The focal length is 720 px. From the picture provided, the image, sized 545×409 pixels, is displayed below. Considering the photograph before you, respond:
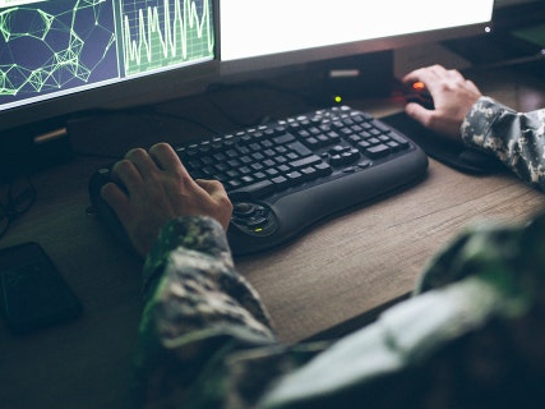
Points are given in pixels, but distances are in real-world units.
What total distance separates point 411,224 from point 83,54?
1.60 ft

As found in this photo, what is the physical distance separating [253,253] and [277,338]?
0.54 feet

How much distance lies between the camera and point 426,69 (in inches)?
50.9

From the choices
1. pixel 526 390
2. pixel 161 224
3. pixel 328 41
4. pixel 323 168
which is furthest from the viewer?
pixel 328 41

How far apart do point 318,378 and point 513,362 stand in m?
0.13

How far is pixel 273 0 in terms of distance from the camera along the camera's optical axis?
1.11 m

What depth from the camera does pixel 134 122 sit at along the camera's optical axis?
1219 millimetres

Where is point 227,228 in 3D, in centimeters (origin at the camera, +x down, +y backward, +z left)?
(3, -88, 5)

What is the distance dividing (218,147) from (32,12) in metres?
0.29

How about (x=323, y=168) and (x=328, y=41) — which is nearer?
(x=323, y=168)

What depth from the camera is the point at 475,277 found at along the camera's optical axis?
0.47m

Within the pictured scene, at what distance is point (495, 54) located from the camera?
4.86 ft

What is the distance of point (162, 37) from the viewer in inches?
40.3

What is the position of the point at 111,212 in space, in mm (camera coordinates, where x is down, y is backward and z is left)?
(10, -897, 197)

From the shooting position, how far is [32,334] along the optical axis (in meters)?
0.75

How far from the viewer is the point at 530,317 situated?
44 centimetres

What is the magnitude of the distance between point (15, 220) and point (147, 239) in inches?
8.2

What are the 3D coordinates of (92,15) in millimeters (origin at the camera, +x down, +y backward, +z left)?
(-245, -952, 234)

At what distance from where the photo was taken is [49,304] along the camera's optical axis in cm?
77

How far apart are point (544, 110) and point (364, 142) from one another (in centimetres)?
28

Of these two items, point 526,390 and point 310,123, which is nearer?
point 526,390

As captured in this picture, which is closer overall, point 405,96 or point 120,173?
point 120,173

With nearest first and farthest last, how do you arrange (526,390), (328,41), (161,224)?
(526,390) < (161,224) < (328,41)
